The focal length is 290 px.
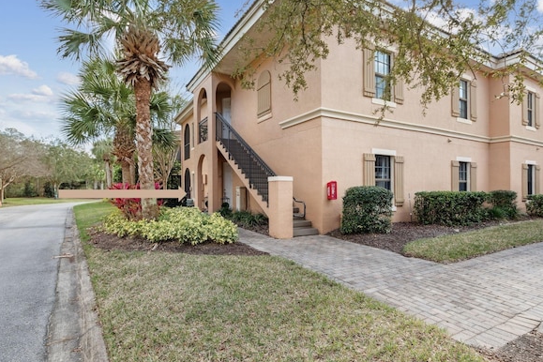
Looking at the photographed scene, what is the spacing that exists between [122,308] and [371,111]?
9.22 m

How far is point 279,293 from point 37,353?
2.79 m

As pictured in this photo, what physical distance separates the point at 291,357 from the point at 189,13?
599 centimetres

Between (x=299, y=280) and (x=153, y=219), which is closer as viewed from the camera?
(x=299, y=280)

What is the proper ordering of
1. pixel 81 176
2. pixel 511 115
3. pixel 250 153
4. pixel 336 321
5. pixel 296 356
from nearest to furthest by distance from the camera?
pixel 296 356
pixel 336 321
pixel 250 153
pixel 511 115
pixel 81 176

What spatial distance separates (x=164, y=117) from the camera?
1223 cm

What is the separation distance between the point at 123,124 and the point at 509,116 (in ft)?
56.8

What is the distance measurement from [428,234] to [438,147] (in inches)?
195

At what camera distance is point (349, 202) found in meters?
8.64

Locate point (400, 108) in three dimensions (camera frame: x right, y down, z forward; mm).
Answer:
(4756, -2669, 10832)

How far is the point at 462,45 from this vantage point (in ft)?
16.7

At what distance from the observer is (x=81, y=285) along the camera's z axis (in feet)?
15.6

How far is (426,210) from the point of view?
413 inches

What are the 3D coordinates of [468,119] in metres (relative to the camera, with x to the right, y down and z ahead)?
(8.77, -2.73, 13.22)

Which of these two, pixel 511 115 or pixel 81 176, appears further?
pixel 81 176

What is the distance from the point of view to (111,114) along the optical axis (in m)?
11.2

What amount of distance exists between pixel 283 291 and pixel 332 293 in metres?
0.69

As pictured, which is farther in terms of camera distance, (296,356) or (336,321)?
(336,321)

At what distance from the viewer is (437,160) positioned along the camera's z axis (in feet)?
39.3

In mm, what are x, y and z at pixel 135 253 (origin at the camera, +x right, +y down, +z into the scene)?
(-3018, 1614, 6209)

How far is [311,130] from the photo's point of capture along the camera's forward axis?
30.5 feet

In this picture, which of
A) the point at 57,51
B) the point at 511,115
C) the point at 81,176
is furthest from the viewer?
the point at 81,176

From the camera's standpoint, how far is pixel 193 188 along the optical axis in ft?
58.2
